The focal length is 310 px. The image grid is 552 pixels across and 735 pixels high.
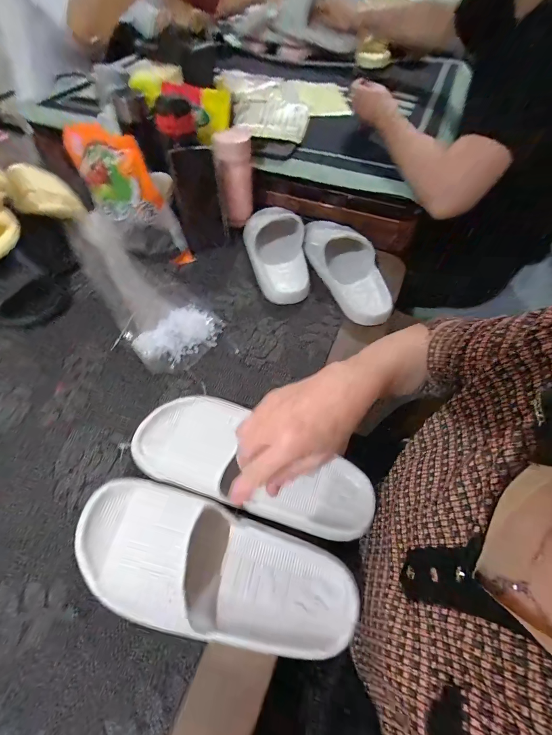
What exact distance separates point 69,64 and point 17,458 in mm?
1185

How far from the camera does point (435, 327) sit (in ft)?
1.234

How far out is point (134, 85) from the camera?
52.8 centimetres

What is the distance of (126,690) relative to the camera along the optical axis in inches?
10.82

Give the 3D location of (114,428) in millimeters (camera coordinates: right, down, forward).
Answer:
(-211, 80, 411)

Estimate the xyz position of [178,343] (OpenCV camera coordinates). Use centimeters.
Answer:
(-14.6, -3.7, 47.3)

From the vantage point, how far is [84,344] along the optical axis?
1.545ft

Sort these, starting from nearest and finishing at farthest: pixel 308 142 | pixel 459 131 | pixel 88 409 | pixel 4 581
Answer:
pixel 4 581 < pixel 88 409 < pixel 459 131 < pixel 308 142

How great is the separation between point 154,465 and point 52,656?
179mm

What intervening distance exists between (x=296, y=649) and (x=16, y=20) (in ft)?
5.613

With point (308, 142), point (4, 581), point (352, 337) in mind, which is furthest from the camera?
point (308, 142)

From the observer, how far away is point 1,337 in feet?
1.602

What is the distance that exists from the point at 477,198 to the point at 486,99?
0.355 metres

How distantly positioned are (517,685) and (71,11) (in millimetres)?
1585

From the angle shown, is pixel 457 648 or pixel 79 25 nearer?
pixel 457 648

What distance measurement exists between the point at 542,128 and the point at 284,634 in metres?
1.150

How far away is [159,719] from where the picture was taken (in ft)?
0.872

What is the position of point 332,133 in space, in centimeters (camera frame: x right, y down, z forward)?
(14.7, -60.4, 81.1)

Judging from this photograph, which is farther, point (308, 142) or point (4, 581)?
point (308, 142)

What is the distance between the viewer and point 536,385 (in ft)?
0.764

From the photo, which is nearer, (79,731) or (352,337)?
(79,731)

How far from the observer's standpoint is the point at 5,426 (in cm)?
40.7

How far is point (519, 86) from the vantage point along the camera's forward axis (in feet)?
2.163
